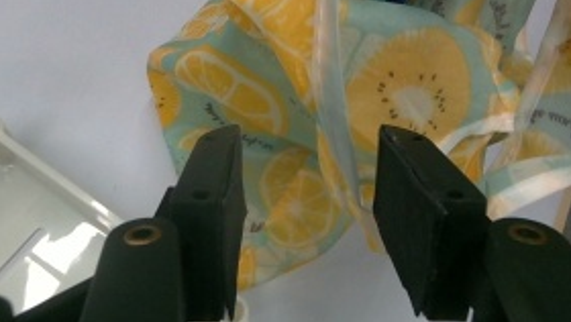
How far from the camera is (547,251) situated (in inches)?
2.63

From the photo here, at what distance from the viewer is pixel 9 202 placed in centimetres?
24.8

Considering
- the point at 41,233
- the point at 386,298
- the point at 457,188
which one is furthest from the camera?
the point at 386,298

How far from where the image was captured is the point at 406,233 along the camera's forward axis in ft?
0.282

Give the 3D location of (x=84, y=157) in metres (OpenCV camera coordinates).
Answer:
(-0.125, -0.002, 0.270)

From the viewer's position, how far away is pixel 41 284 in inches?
9.55

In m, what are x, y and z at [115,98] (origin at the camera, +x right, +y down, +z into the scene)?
(-0.113, -0.041, 0.286)

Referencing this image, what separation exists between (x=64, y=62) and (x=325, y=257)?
0.216m

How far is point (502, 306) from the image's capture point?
67mm

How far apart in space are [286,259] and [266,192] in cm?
4.4

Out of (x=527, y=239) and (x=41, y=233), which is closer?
(x=527, y=239)

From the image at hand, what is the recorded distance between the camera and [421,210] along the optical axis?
78mm

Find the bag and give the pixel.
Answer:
(404, 82)

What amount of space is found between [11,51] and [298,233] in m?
0.218

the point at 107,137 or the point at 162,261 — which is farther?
the point at 107,137

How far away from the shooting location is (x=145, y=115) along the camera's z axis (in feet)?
0.948

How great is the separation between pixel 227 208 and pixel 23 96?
25.1 cm

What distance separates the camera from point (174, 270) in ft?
0.208
